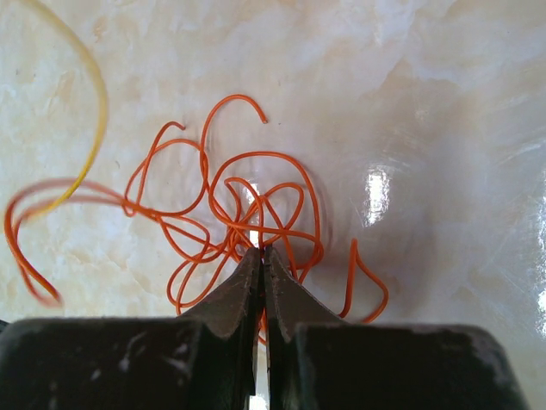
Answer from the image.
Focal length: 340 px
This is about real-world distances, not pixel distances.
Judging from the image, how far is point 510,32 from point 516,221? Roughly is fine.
My estimate is 62 millimetres.

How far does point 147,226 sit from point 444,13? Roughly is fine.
Around 171 millimetres.

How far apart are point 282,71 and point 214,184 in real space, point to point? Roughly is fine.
Estimated: 62 millimetres.

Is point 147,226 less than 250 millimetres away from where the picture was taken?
yes

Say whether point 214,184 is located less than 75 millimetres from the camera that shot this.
no

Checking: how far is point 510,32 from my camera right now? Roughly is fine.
Roughly 110 millimetres from the viewpoint.

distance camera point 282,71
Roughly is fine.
The camera is 149 millimetres from point 282,71.

